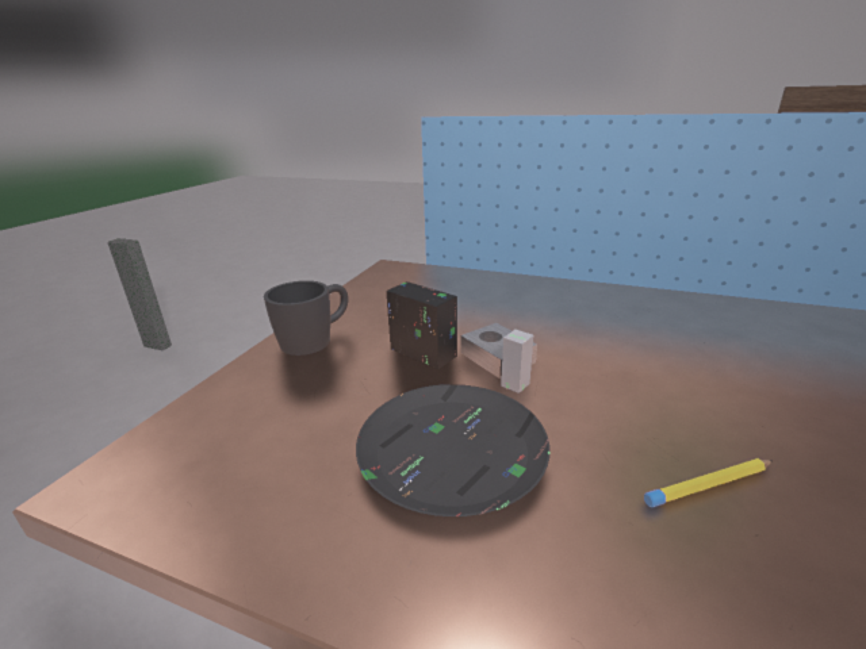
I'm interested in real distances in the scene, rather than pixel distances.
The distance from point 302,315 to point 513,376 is 9.3 inches.
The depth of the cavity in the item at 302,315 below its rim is 2.5 inches.
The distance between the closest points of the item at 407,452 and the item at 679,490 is 2.7 inches.
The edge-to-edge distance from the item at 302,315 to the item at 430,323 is 2.8 inches.
